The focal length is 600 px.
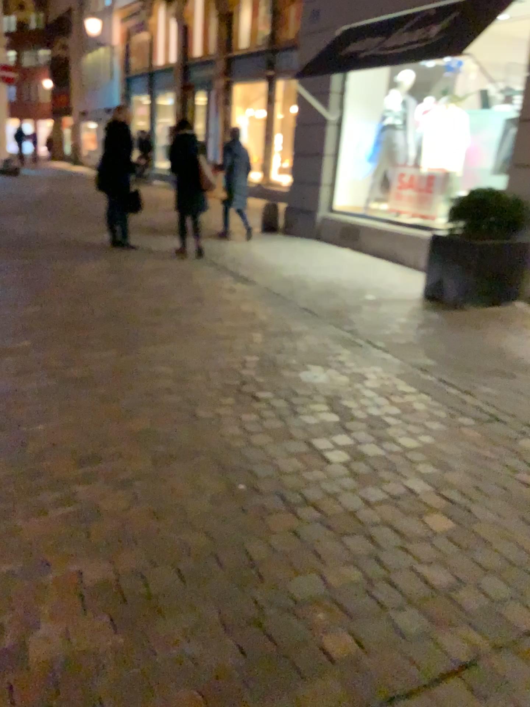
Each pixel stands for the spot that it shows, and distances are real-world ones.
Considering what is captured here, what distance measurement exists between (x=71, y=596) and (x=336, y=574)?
31.1 inches

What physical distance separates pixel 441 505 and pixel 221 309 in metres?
2.80

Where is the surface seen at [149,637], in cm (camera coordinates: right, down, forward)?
(-30, 77, 157)

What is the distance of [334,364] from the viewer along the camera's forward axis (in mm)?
3760

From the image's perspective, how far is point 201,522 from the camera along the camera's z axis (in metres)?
2.06

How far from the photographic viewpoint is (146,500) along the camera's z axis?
7.09 ft

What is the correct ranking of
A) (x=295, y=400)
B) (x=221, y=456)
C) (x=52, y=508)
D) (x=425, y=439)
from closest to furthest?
(x=52, y=508) → (x=221, y=456) → (x=425, y=439) → (x=295, y=400)

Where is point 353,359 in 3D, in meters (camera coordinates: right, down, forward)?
(0.59, 0.09, 3.90)

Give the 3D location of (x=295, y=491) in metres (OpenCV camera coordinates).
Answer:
(0.12, 0.56, 2.29)

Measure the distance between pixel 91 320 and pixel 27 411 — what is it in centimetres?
147

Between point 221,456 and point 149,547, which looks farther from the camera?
point 221,456

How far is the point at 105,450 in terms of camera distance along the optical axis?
8.16 ft

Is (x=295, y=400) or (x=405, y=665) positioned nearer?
(x=405, y=665)

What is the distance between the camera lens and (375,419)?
301cm

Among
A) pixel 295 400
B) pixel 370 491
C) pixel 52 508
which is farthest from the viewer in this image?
pixel 295 400

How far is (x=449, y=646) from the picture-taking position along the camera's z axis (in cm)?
160

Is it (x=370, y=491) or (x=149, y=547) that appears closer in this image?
(x=149, y=547)

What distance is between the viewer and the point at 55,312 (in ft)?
14.1

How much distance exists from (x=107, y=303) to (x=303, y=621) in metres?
3.41

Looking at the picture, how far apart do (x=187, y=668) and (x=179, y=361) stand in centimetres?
219

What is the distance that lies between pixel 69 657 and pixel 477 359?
10.9ft

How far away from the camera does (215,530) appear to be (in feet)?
6.62

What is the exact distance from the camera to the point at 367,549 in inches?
77.9
